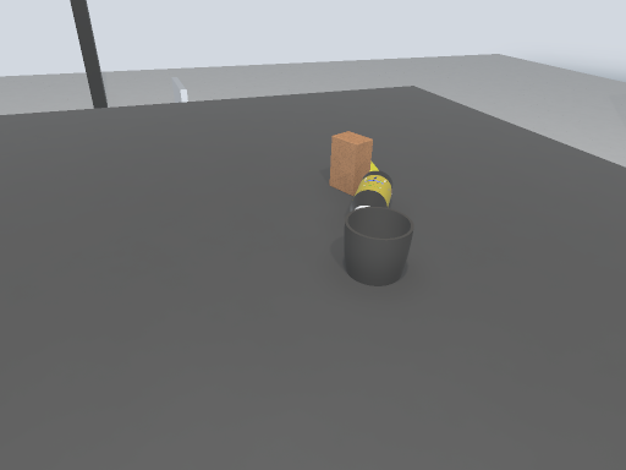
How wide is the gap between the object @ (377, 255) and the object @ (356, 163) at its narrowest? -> 13.5 centimetres
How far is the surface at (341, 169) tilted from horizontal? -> 90°
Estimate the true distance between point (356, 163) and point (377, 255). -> 20.1 centimetres
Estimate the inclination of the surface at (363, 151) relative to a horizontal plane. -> 90°
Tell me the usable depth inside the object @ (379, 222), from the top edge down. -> 5.2 centimetres
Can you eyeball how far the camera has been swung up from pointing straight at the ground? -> 59°
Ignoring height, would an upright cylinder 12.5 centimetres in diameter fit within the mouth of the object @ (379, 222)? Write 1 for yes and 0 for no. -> 0
